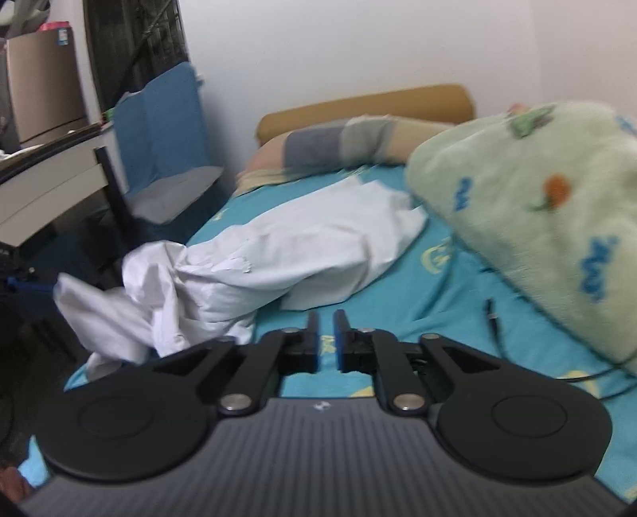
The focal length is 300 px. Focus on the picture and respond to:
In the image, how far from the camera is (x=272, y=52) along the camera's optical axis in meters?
0.975

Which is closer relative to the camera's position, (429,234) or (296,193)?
(429,234)

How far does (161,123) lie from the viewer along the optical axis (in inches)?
42.39

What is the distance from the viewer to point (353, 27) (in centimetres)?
84.7

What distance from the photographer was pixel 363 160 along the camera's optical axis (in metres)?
0.715

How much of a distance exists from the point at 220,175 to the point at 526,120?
40.31 inches

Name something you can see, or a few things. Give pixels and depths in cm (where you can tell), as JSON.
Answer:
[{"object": "black cable", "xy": [494, 318]}, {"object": "white garment", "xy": [319, 247], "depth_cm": 33.8}, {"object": "bare teal sheet", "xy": [458, 318], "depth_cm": 28.7}, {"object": "pale green blanket", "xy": [538, 207], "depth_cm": 25.5}]

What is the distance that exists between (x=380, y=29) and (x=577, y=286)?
103.9 centimetres

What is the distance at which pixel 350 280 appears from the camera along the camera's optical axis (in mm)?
329

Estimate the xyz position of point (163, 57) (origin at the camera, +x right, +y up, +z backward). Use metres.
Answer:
(-0.871, 1.057, -1.178)

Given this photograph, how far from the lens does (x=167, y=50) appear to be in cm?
114.9

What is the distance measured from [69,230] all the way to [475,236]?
1.376 metres

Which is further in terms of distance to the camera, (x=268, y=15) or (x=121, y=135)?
(x=121, y=135)

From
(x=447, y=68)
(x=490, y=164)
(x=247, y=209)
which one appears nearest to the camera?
(x=490, y=164)

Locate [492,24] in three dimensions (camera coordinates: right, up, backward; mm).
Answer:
(593, 803, -679)

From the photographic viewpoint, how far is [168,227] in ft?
2.832

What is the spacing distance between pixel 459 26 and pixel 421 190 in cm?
80.5

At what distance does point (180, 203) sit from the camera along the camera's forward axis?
2.972 ft
